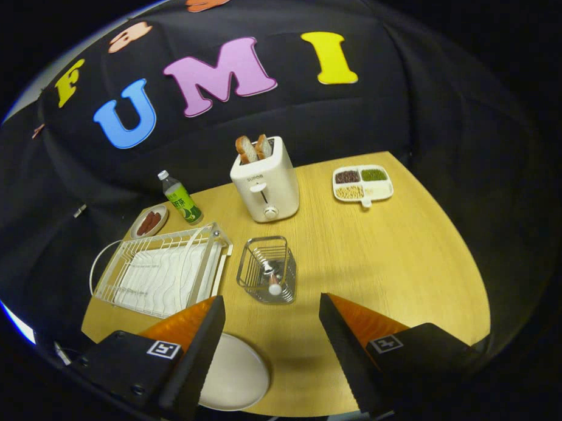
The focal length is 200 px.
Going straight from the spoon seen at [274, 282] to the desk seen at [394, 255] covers 0.224 m.
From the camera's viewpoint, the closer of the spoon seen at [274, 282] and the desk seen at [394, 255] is the spoon.
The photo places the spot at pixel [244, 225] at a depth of 0.514 m.
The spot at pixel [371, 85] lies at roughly 0.556 m from the camera.
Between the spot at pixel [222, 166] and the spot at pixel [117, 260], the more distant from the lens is the spot at pixel [222, 166].
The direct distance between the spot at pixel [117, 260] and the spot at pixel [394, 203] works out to 0.802 m.
